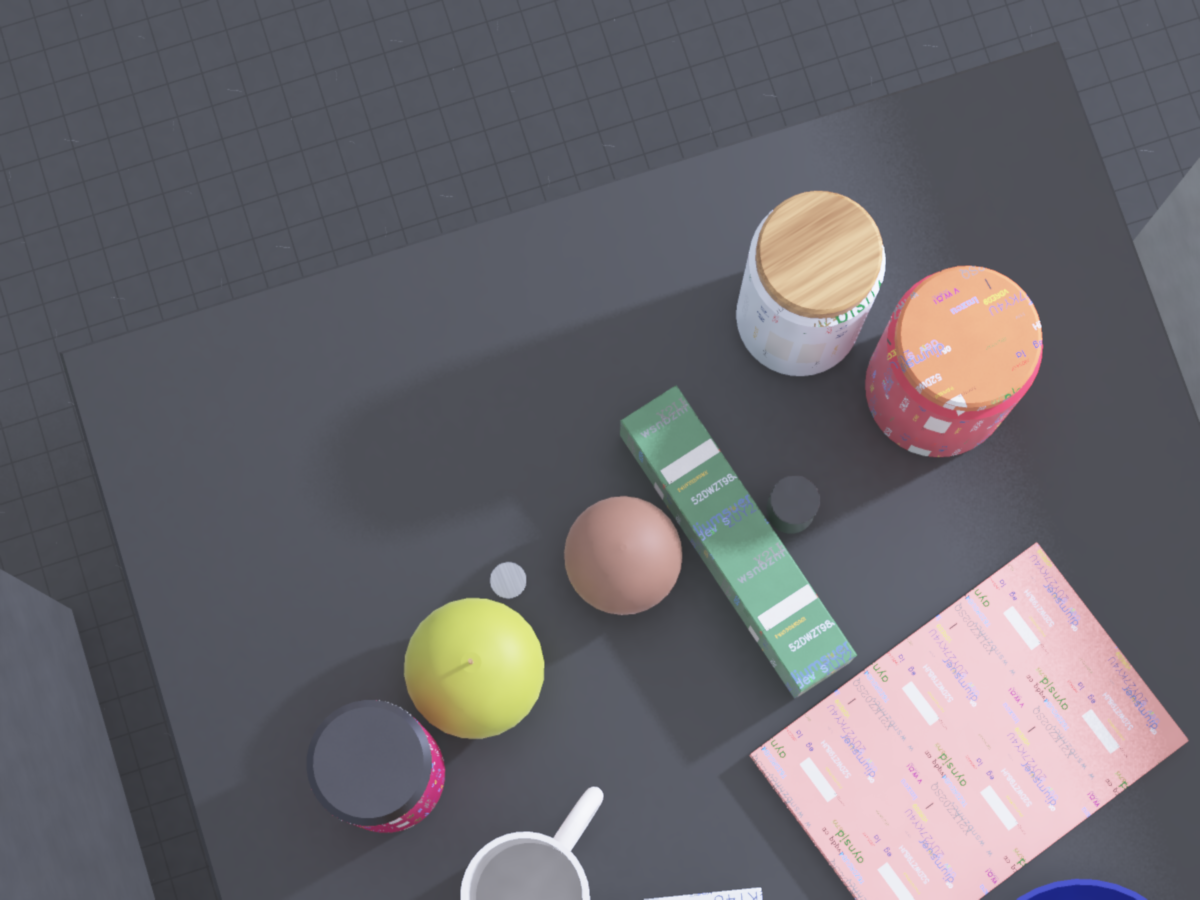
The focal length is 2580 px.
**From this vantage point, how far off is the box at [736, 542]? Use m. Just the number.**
1.44

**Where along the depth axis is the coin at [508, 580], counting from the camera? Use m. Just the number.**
1.49

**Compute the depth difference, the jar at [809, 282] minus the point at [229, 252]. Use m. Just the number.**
-1.11

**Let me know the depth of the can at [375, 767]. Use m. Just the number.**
1.35

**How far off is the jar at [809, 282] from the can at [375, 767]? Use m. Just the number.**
0.34

